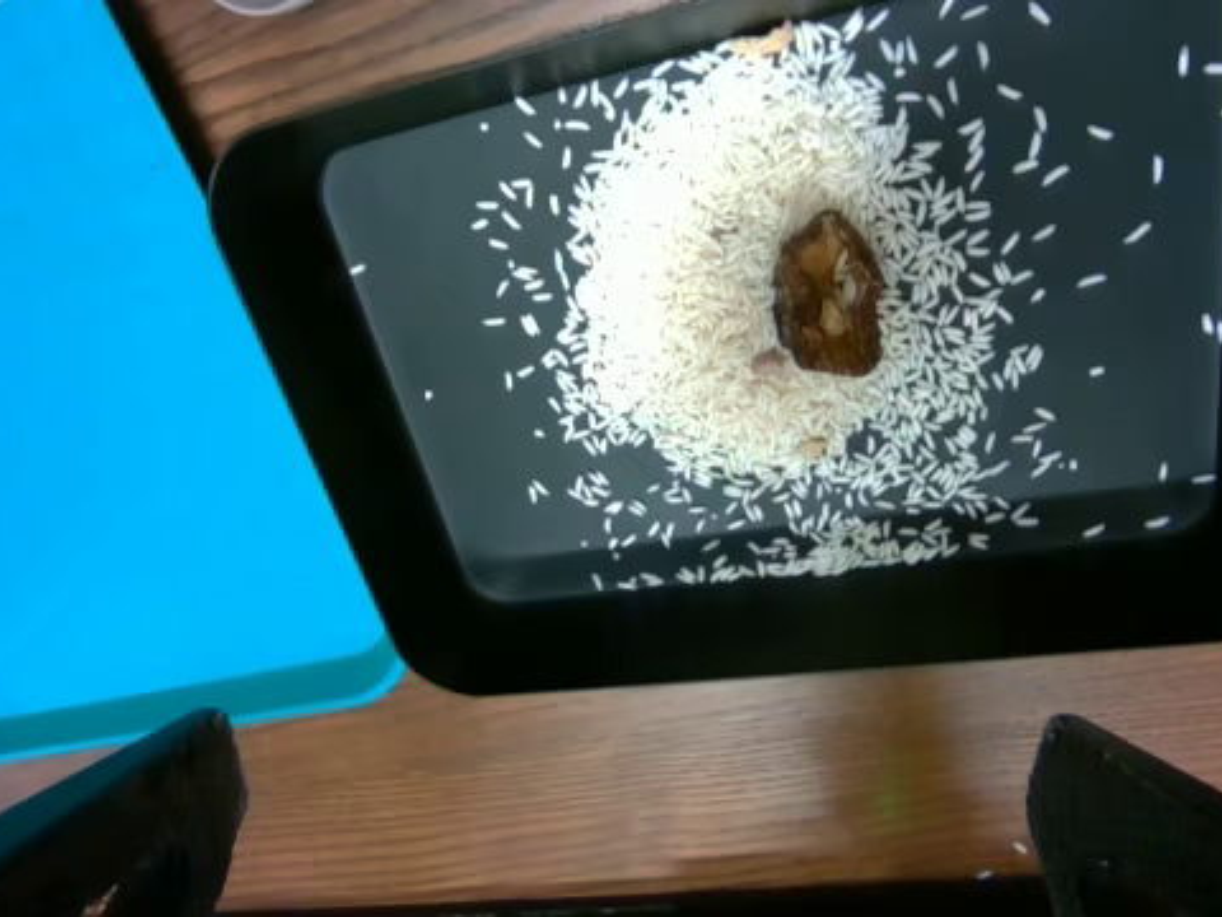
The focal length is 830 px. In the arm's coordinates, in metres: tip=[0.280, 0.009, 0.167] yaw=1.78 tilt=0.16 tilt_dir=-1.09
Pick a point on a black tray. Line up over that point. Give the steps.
Black tray: pixel (1207, 582)
Where the gripper would land: (722, 317)
Offset right in the picture ≈ 0.146 m
Offset up in the picture ≈ -0.067 m
Picture right, in the arm's axes = (cos(yaw), sin(yaw)) = (cos(1.78), sin(1.78)) = (-0.208, 0.978)
Picture up, in the arm's axes = (-sin(yaw), cos(yaw)) = (-0.978, -0.208)
Move = offset right * picture right + offset up * picture up = 0.146 * (-0.208, 0.978) + (-0.067) * (-0.978, -0.208) = (0.035, 0.157) m
New position = tip + move = (0.280, 0.009) + (0.035, 0.157) = (0.315, 0.166) m
Length of the move = sqrt(0.035^2 + 0.157^2) = 0.161 m
Lined up before the move (within 0.02 m)? 0.161 >= 0.02, so no
